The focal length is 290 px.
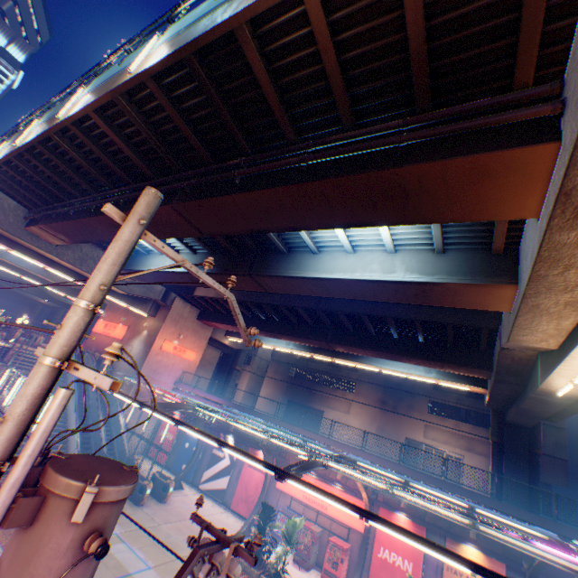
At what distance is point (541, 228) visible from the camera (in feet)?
20.5

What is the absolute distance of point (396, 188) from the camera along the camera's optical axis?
7.18 metres

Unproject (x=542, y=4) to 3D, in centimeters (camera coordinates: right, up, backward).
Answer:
(408, 459, -466)

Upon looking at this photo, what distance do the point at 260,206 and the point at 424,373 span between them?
70.7ft

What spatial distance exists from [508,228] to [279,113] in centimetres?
799

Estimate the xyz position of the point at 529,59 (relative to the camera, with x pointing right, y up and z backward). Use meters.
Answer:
(4.38, 4.18, -5.25)

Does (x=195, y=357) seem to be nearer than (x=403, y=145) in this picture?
No

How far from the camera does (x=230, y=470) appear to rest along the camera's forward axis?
23.1m

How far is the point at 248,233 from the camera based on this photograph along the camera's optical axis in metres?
11.4

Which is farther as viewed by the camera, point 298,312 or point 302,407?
point 302,407

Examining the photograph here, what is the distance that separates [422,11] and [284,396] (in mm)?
46966

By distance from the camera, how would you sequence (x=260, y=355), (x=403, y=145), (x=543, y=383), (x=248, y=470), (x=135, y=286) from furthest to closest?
(x=260, y=355) > (x=135, y=286) > (x=248, y=470) > (x=543, y=383) > (x=403, y=145)

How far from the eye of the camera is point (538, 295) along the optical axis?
7.97 meters

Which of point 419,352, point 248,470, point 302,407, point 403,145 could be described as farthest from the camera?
point 302,407

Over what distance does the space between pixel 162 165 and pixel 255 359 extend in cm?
4403

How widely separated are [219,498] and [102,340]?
21754 millimetres

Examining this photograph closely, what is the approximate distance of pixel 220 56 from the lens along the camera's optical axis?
7.29 meters

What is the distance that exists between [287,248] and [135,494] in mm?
18469

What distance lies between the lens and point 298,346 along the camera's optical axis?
31094 mm

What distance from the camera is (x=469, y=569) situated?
5691mm

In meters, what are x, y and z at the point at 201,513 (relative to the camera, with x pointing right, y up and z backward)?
(-5.99, -15.42, -19.86)

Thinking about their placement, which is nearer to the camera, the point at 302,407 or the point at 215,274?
the point at 215,274

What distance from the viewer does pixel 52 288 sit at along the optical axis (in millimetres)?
34500
